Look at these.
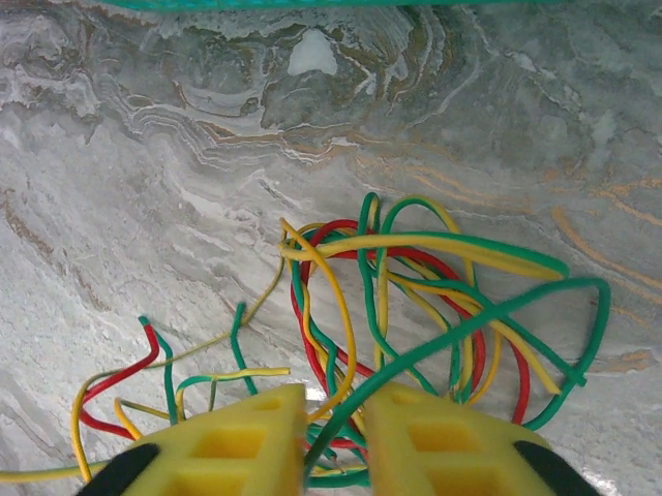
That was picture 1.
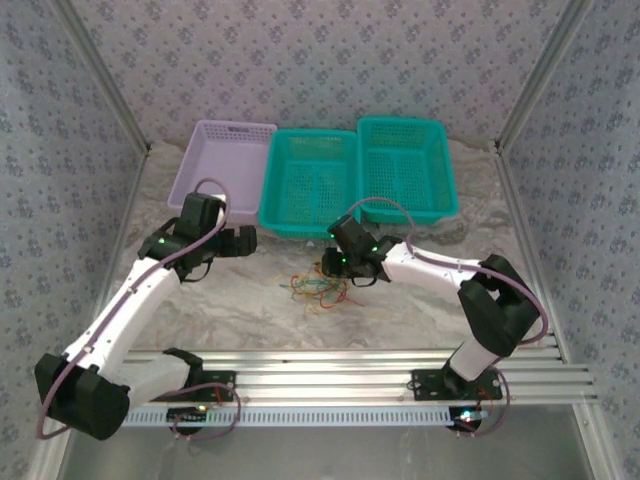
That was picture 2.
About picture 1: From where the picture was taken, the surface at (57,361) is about 0.23 m away.
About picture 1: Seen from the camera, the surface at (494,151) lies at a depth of 0.13 m.
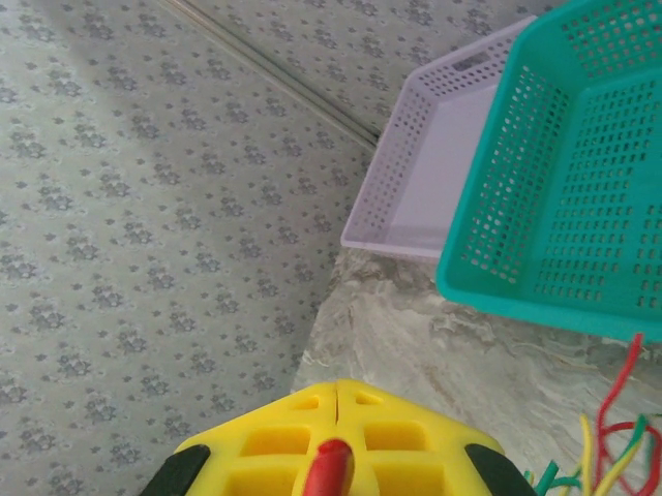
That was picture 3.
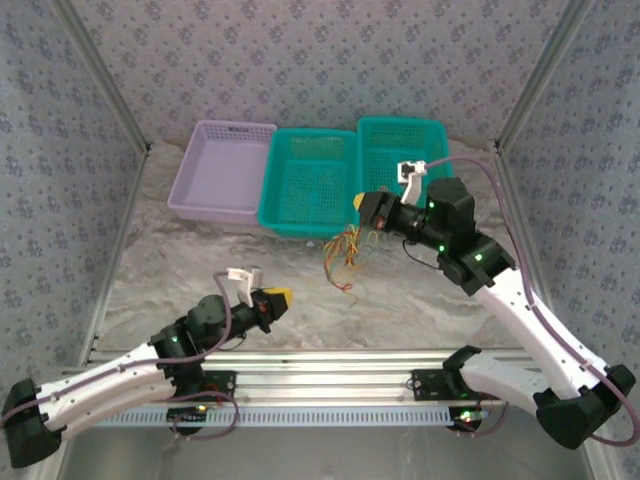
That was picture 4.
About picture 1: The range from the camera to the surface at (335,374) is 0.15 m.
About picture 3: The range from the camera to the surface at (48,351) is 0.62 m.
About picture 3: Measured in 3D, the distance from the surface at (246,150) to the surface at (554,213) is 0.56 m.
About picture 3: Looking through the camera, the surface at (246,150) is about 0.80 m away.
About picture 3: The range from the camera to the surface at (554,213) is 0.46 m.
